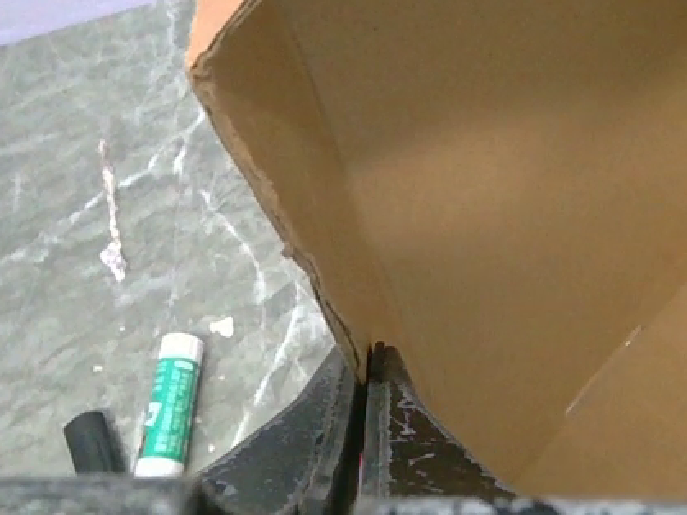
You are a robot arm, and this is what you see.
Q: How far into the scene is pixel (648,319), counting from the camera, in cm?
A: 31.8
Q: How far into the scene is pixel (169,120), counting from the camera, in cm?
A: 44.3
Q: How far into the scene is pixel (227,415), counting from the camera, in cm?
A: 33.3
